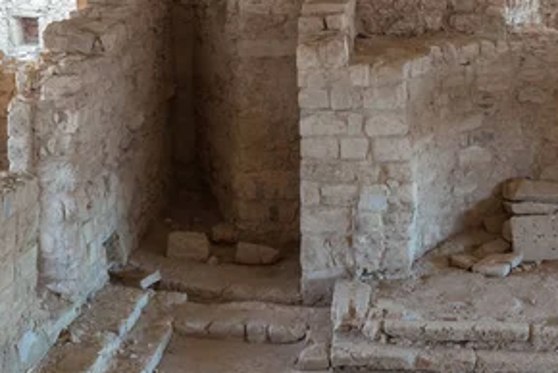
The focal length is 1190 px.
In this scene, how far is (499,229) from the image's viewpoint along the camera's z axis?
359 inches

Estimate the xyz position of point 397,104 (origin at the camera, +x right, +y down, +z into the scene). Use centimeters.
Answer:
(81, -56, 809)

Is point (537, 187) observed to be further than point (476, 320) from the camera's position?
Yes

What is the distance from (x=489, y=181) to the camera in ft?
30.3

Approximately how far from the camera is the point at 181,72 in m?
10.2

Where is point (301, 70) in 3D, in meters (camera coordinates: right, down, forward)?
(0.15, -0.79, 8.10)

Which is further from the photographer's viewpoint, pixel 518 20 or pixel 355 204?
pixel 518 20

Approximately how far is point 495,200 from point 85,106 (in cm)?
335

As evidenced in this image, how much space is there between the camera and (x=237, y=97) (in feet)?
31.0

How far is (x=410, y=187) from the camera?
8167 mm

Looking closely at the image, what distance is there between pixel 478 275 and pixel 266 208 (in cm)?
193

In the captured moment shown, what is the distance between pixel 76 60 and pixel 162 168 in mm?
2134

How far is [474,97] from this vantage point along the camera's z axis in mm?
9149

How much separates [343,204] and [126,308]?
1653 millimetres

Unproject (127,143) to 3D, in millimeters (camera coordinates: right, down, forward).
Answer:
(-1132, -324, 8903)

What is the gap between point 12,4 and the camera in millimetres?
21404

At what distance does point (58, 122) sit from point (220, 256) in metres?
2.18

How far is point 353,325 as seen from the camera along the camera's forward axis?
7677 millimetres

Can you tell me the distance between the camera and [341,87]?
8101 millimetres

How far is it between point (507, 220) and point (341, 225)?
157 centimetres

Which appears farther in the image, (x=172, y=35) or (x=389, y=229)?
(x=172, y=35)
